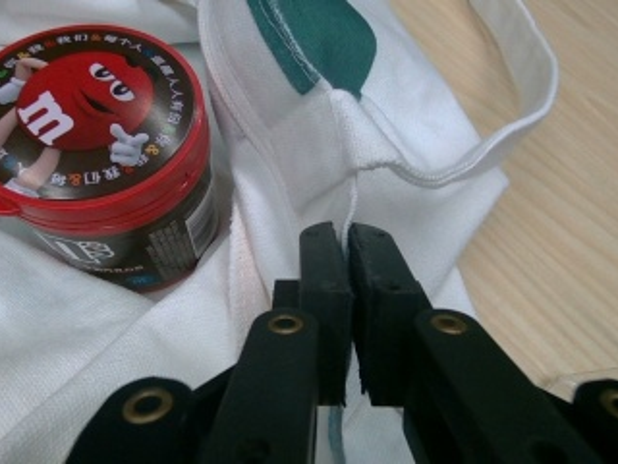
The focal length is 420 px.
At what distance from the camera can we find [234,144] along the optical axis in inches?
5.90

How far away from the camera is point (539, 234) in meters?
0.205

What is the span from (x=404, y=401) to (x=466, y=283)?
125 mm

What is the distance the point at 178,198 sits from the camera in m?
0.119

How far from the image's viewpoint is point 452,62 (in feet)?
0.814

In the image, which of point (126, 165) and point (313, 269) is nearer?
point (313, 269)

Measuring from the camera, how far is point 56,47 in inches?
4.74

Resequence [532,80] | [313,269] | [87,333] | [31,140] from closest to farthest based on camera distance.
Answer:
[313,269]
[31,140]
[87,333]
[532,80]

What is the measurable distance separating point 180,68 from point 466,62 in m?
0.189

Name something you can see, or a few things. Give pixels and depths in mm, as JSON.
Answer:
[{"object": "can", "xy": [89, 145], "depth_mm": 108}]

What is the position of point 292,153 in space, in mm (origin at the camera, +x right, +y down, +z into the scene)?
(-5, -24, 127)

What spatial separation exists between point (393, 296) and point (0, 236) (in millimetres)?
144

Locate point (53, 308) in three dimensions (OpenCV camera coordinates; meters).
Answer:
(-0.082, 0.025, 0.134)

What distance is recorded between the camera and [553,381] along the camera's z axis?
0.579 feet

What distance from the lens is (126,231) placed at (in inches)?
4.56

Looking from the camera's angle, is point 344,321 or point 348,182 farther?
point 348,182

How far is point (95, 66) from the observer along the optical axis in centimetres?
11.8

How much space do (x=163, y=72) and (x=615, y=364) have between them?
0.214 meters
